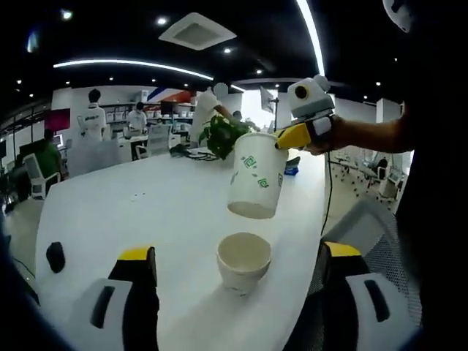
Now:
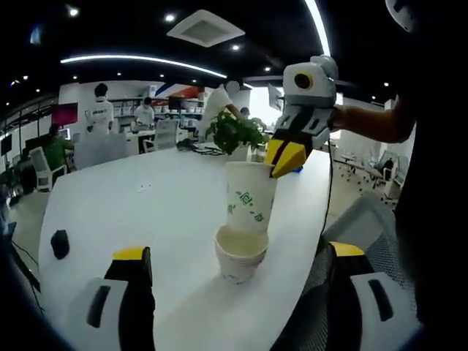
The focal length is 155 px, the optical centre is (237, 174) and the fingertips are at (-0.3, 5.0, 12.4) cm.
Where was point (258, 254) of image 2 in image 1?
[262, 268]
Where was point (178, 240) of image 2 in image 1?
[176, 251]
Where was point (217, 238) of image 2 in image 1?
[219, 251]
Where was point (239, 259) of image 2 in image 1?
[243, 273]
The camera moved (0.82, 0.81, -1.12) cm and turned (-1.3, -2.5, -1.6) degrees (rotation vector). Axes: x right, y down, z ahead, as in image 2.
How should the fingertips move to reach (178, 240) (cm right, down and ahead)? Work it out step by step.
In image 1: (176, 251)
Lens distortion: too large to triangulate
Depth by eye ≈ 31.0 cm
Right of the camera ≈ -13.4 cm
Down from the camera ≈ 14.9 cm
Offset = (right, down, depth) - fingertips = (-13.4, 14.9, 31.0) - (-0.3, 5.0, 12.4) = (-13.1, 9.9, 18.6) cm
Between the fingers? no
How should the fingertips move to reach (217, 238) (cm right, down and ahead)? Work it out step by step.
In image 1: (219, 251)
Lens distortion: small
Corrected for the turn = (219, 251) rotated by (1.3, 2.5, 1.6) degrees = (224, 246)
Shift in y = 246 - 238 = 8 px, too small to triangulate
Depth by eye ≈ 20.0 cm
Right of the camera ≈ -2.7 cm
Down from the camera ≈ 8.7 cm
Offset = (right, down, depth) - fingertips = (-2.7, 8.7, 20.0) - (-0.3, 5.0, 12.4) = (-2.4, 3.7, 7.6) cm
Between the fingers? no
